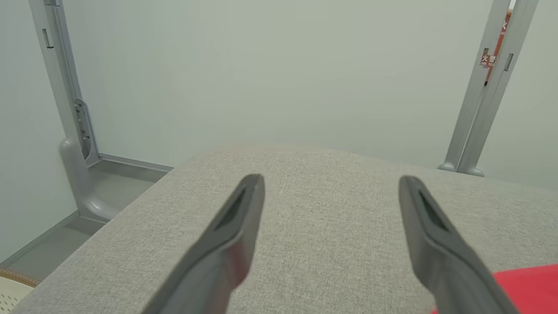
From where the picture was taken, the spot at (1, 204) is about 64 cm away.
From where the picture was taken, the spot at (49, 243) is about 74 cm away.
From where the picture was taken, the spot at (114, 122) is about 99 cm away.
